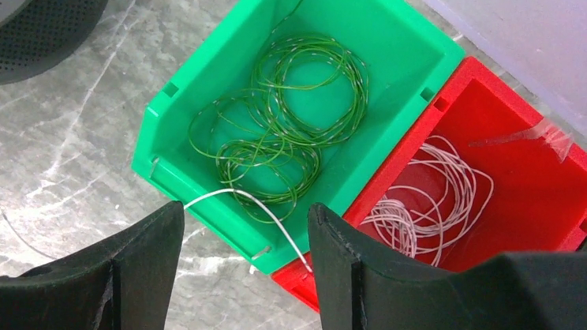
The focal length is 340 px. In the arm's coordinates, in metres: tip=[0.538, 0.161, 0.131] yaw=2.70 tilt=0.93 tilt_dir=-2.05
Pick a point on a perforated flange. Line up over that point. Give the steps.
Perforated flange: at (44, 34)
Where the gripper would land: (245, 201)
Offset right in the image ~ -0.153 m
Offset up in the image ~ 0.128 m
Image right, in the arm's axes = (cos(yaw), sin(yaw)) = (cos(2.70), sin(2.70)) = (-0.904, 0.427)
Image up, in the arm's axes = (-sin(yaw), cos(yaw)) = (-0.427, -0.904)
Move = offset right * image right + offset up * image up = -0.153 * (-0.904, 0.427) + 0.128 * (-0.427, -0.904) = (0.084, -0.181) m
New position = tip + move = (0.538, 0.161) + (0.084, -0.181) = (0.622, -0.020) m
Distance to move = sqrt(0.084**2 + (-0.181)**2) = 0.200 m
Already lined up (within 0.02 m)? 0.200 >= 0.02, so no
